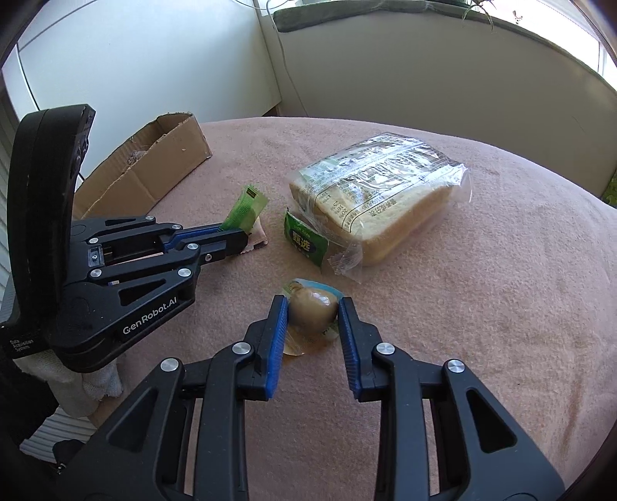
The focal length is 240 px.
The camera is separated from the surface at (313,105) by 63.4cm.
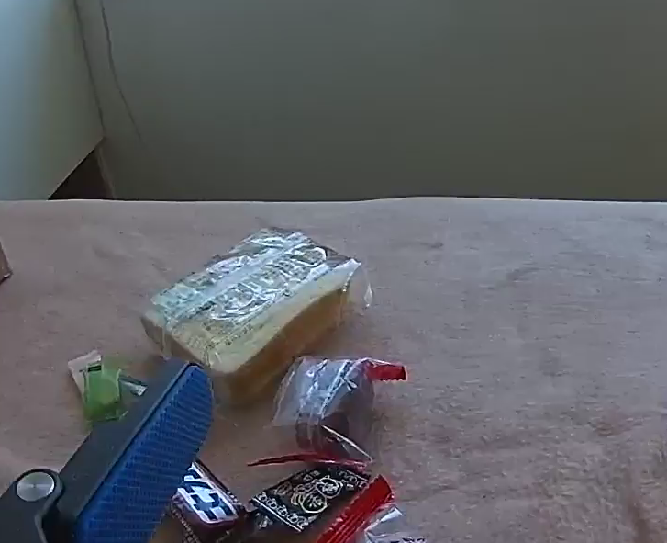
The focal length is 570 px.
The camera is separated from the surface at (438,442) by 25.7cm.
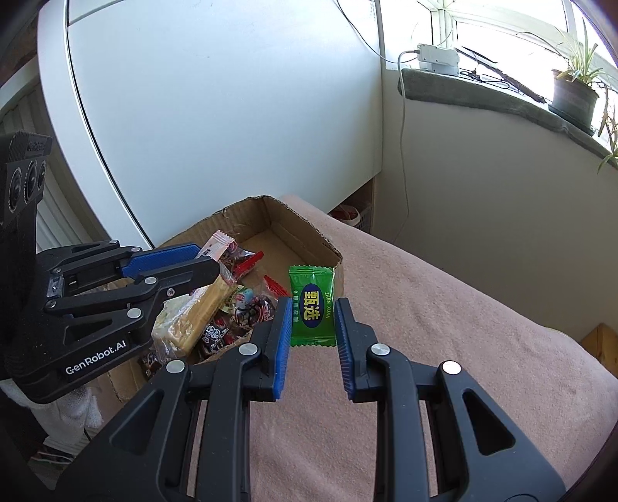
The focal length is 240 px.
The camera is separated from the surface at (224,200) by 34.4cm.
